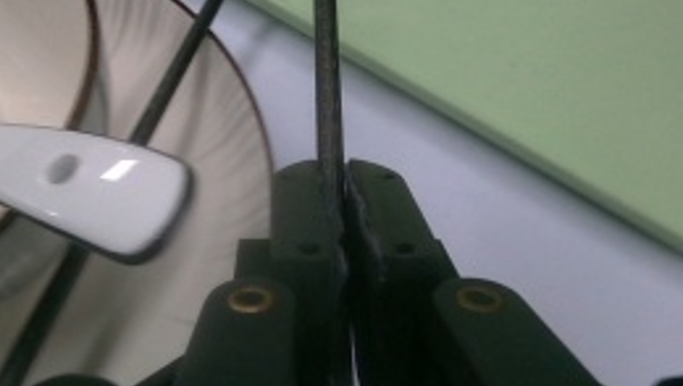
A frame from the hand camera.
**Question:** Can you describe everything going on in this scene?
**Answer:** A dark gripper with two jaws reaches in from the bottom, with a thin dark rod extending up from between them. On the left is a cream, round dish with a brown rim, with a glossy white handle and another dark rod across it. A flat, light green surface fills the upper right, next to a pale tabletop.

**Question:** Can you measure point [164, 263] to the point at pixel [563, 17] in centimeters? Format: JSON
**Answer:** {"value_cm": 18.2}

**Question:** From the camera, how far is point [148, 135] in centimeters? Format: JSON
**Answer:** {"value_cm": 16.4}

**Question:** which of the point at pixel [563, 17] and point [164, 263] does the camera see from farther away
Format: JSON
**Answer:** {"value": "point at pixel [563, 17]"}

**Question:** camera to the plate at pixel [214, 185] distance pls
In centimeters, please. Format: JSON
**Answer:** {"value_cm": 16.3}

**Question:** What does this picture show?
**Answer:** It shows a dark robotic gripper close up, beside a cream dish with a brown rim and a flat green item on a pale surface.

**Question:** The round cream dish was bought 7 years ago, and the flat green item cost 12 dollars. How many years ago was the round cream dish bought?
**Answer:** The round cream dish was bought 7 years ago.

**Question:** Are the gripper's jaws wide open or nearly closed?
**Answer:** Nearly closed

